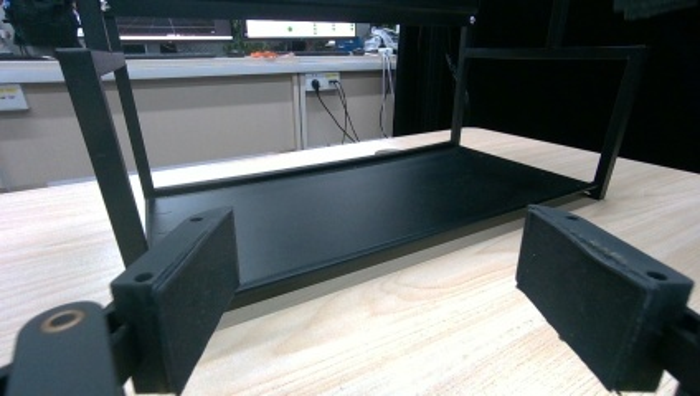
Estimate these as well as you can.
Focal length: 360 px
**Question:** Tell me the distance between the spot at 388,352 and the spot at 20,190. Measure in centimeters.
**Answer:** Approximately 155.4 centimeters

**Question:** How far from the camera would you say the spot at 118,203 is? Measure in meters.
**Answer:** Approximately 0.206 meters

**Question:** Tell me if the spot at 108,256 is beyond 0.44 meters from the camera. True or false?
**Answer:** False

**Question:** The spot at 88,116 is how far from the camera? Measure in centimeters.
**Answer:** Approximately 18.6 centimeters

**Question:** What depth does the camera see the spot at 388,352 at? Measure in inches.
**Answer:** Approximately 8.0 inches

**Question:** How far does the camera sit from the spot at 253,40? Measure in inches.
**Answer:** Approximately 67.5 inches

